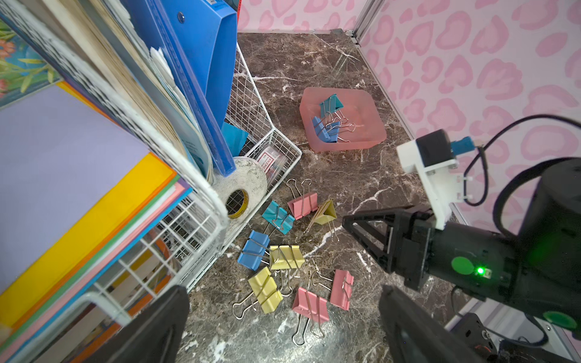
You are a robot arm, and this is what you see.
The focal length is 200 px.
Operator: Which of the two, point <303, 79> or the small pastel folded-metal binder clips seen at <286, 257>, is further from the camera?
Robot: point <303, 79>
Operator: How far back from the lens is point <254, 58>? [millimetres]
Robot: 477
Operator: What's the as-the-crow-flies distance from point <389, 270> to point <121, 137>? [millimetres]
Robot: 259
